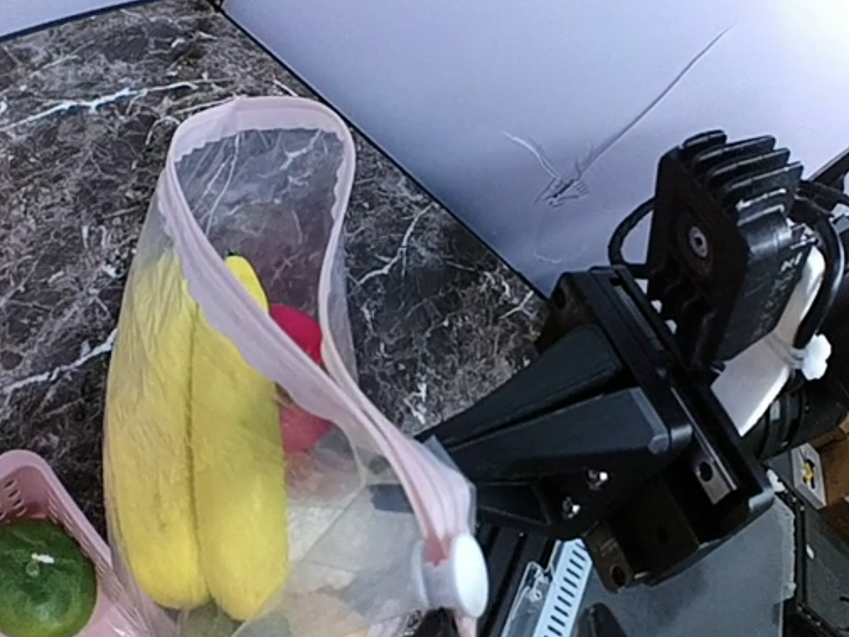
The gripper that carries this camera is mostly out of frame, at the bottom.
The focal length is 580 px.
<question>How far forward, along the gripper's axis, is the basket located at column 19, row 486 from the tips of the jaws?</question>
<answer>108mm in the pointing direction.</answer>
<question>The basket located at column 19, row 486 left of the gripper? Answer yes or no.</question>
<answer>yes</answer>
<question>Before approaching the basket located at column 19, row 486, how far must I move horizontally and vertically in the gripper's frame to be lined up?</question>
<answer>It's 264mm to the left and 84mm down.</answer>
